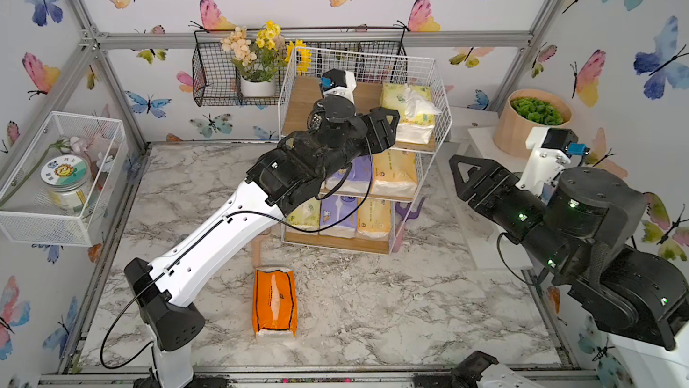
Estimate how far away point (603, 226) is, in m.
0.349
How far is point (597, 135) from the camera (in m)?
0.768
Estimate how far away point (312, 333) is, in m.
0.840
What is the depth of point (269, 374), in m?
0.790
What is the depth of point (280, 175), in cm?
47.0
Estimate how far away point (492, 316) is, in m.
0.864
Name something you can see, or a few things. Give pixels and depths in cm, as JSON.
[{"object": "artificial flowers in white pot", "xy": [259, 68], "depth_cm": 94.6}, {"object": "purple plastic scoop", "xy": [403, 212], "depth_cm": 105.8}]
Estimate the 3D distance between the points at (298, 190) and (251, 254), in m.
0.551
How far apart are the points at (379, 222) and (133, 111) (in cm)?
85.5
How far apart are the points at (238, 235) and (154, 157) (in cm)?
84.8
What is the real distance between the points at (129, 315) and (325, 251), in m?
0.522
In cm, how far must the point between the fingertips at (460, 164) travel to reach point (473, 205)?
11.0
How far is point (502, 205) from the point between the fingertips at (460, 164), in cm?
11.1
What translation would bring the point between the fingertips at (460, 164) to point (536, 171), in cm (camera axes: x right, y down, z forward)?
5.3, 1.2, -9.7
